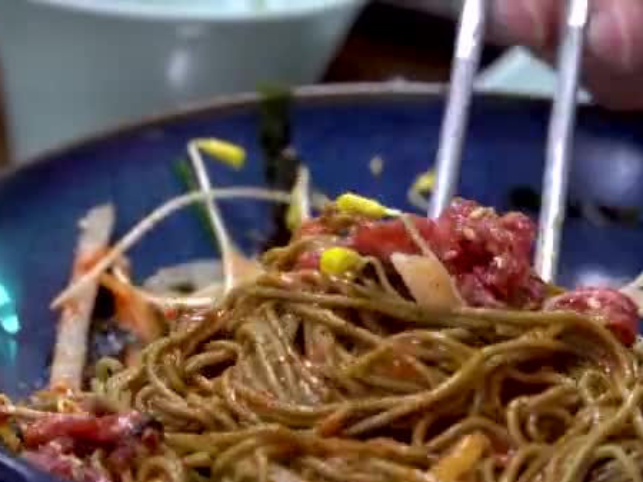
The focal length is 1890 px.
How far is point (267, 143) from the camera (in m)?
0.556
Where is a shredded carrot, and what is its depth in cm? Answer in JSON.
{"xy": [132, 309], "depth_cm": 51.0}
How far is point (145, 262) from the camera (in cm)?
53.3
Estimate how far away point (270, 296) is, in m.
0.441
